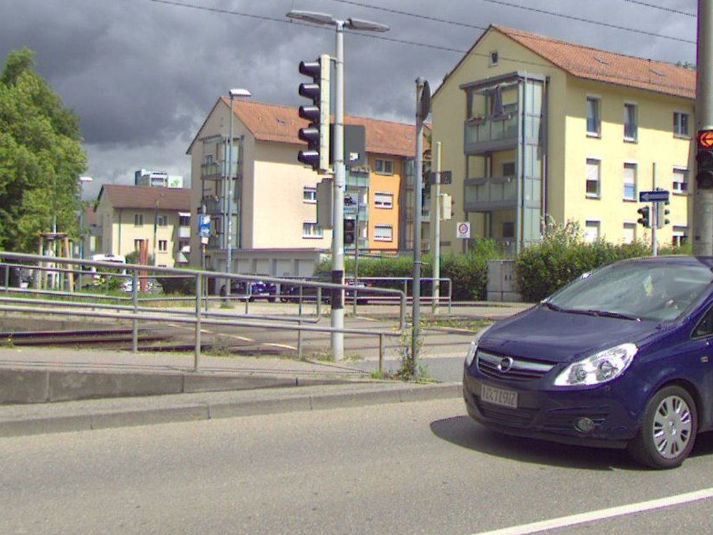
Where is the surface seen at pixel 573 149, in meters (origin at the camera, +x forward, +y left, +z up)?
(37.40, -9.35, 4.93)

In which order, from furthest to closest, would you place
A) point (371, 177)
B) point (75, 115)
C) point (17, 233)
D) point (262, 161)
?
point (75, 115)
point (371, 177)
point (262, 161)
point (17, 233)

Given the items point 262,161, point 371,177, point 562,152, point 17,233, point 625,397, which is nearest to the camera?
point 625,397

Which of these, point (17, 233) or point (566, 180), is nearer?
point (566, 180)

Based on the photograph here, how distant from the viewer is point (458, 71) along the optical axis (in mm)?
41981

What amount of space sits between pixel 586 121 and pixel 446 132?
7.19 metres

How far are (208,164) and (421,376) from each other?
56663mm

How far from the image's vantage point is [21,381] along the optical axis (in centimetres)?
681

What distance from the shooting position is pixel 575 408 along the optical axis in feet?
21.5

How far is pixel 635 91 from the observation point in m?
39.8

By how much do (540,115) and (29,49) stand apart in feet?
116

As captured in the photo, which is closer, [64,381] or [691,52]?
[64,381]

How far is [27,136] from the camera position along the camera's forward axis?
5218 centimetres

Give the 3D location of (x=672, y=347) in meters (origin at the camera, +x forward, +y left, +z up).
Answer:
(6.48, -2.32, -0.56)

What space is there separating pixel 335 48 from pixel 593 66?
3075 cm

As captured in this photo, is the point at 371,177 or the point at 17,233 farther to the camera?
the point at 371,177

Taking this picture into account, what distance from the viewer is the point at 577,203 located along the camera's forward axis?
123ft

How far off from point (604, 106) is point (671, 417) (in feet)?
113

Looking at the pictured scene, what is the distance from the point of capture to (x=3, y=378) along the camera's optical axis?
6764mm

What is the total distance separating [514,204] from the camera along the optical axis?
120ft

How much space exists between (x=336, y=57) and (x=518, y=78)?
27.5 metres

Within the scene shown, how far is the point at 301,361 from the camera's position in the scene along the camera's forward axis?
953 centimetres

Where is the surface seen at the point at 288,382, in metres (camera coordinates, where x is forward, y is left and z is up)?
(8.22, 0.68, -1.07)
